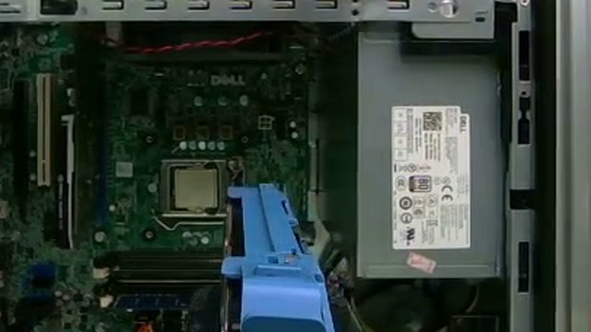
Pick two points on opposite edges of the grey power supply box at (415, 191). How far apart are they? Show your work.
True size ≈ 12.0 cm
Endpoints: (415, 53), (415, 275)
Apparent size = 275 - 53 = 222 px
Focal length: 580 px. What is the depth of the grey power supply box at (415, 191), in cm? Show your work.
Depth = focal length × true size / apparent size = 580 × 12.0 / 222 = 31.4 cm
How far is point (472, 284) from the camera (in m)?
0.379
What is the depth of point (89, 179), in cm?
40.3
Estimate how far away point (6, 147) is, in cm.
44.8
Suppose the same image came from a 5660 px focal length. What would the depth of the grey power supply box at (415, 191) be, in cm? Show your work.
Depth = focal length × true size / apparent size = 5660 × 12.0 / 222 = 305.9 cm
